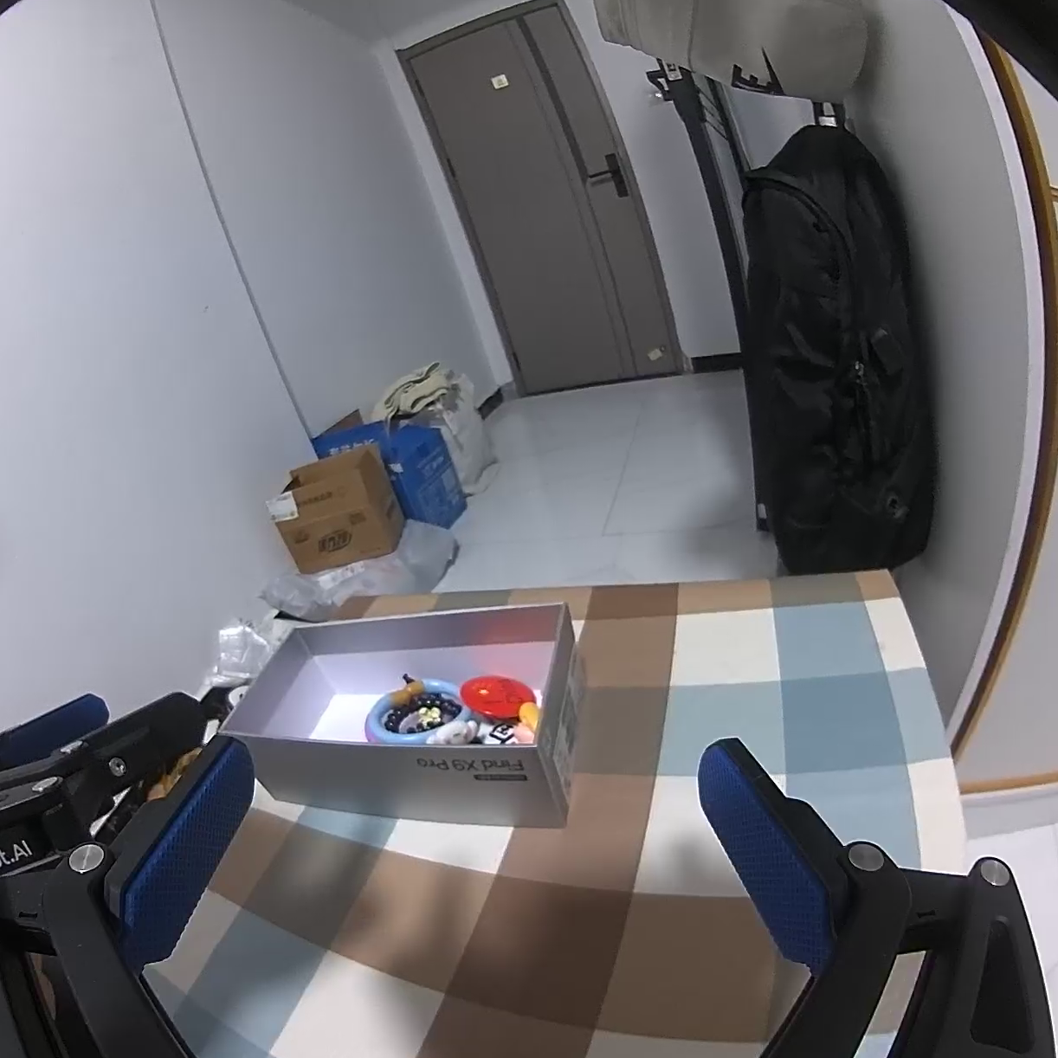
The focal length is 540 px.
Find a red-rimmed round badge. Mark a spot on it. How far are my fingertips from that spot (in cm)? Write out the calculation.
Where the fingertips would meet: pixel (483, 732), depth ≈ 12.9 cm
Red-rimmed round badge: pixel (495, 698), depth ≈ 28.5 cm
Forward = object depth - fingertip depth = 28.5 - 12.9 = 15.6 cm
Right of the fingertips ≈ 0.8 cm
Down from the fingertips ≈ 2.4 cm
Distance = √(forward² + right² + down²) = √(15.6² + 0.8² + 2.4²) = 15.8 cm
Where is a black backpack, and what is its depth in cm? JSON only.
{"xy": [832, 366], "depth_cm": 33.5}
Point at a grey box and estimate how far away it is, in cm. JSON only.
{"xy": [298, 718], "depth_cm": 32.7}
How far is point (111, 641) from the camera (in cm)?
87.0
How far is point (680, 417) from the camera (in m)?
1.77
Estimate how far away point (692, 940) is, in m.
0.16
